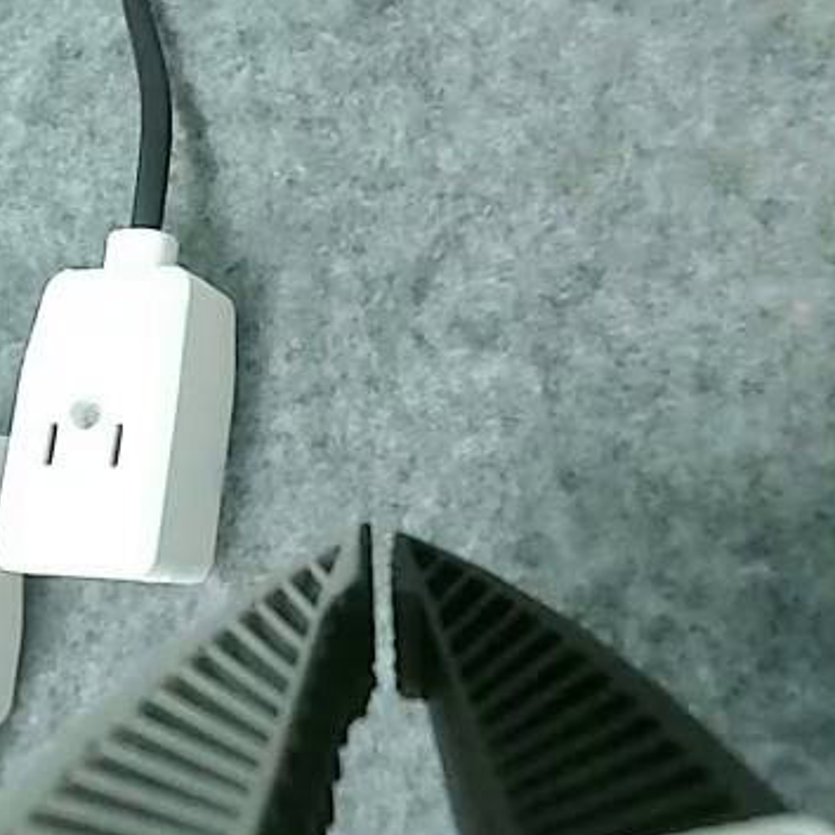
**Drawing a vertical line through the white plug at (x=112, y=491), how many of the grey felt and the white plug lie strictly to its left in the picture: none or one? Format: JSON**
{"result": "none"}

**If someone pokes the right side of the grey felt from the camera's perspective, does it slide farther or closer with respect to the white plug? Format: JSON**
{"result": "closer"}

